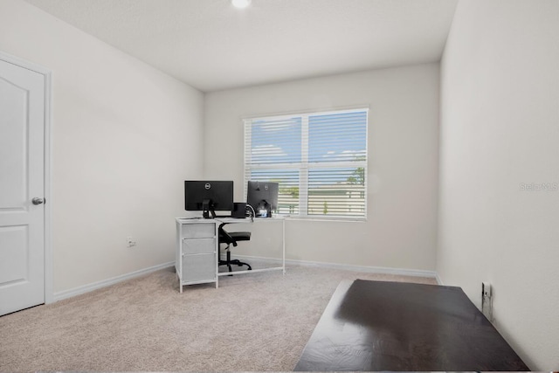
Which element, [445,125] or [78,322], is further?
[445,125]

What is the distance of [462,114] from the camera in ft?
8.35

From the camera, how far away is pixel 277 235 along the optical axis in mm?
5004

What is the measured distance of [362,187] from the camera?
4535mm

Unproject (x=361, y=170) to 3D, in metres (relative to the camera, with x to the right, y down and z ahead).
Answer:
(1.21, -0.23, 4.55)

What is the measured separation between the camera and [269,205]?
435 cm

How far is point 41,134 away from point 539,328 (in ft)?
13.1

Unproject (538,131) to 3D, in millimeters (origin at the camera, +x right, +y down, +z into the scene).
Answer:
(986, -209, 1169)

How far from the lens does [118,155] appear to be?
12.8ft

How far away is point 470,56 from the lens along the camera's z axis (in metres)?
2.27

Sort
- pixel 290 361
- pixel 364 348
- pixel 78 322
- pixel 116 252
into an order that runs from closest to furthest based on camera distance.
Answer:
pixel 364 348 → pixel 290 361 → pixel 78 322 → pixel 116 252

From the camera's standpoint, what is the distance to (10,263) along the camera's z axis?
285cm

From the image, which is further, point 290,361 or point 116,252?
point 116,252

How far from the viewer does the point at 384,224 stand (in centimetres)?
436

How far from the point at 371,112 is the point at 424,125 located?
0.74 m

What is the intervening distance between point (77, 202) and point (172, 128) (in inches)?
72.3

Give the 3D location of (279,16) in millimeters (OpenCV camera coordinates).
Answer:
(-4, -1722, 3105)

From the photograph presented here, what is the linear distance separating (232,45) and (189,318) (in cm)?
307

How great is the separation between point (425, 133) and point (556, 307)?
11.5 feet

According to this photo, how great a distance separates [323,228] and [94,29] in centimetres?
383

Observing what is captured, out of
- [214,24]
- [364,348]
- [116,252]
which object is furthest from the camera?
[116,252]

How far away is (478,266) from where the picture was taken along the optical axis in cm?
199

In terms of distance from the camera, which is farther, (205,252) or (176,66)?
(176,66)
